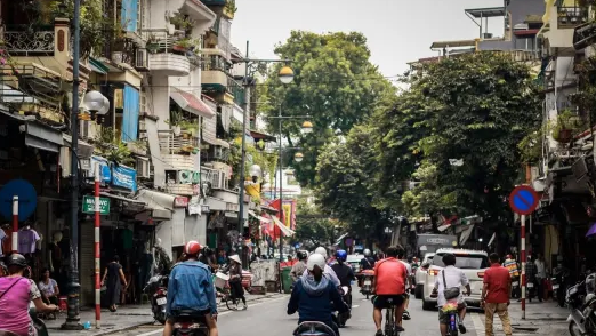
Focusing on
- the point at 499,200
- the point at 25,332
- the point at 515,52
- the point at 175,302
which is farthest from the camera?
the point at 515,52

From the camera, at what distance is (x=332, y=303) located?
14.6 meters

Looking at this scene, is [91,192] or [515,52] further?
[515,52]

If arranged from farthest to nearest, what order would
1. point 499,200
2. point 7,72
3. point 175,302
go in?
1. point 499,200
2. point 7,72
3. point 175,302

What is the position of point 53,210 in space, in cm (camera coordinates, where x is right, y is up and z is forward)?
(-707, -124, 3610)

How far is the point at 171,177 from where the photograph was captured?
4917 centimetres

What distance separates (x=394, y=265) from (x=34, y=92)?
12.3m

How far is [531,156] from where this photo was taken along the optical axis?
1563 inches

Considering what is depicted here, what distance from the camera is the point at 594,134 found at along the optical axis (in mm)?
23104

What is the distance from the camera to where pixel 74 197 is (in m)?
26.9

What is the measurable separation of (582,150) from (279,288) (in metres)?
27.4

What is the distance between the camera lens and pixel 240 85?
67.6 m

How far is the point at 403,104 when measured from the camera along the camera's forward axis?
67471mm

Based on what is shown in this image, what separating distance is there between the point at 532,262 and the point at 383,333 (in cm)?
3046

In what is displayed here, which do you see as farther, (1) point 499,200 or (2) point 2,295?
(1) point 499,200

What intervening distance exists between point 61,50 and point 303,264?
902cm

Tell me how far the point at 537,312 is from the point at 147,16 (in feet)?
67.3

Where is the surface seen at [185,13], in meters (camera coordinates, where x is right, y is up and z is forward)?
(-4.86, 6.68, 54.10)

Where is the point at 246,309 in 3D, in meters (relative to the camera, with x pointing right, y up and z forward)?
(-1.58, -4.29, 37.98)

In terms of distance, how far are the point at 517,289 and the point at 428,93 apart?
13.5 metres

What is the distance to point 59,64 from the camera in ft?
102

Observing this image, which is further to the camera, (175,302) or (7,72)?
(7,72)

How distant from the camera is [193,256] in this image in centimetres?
1654
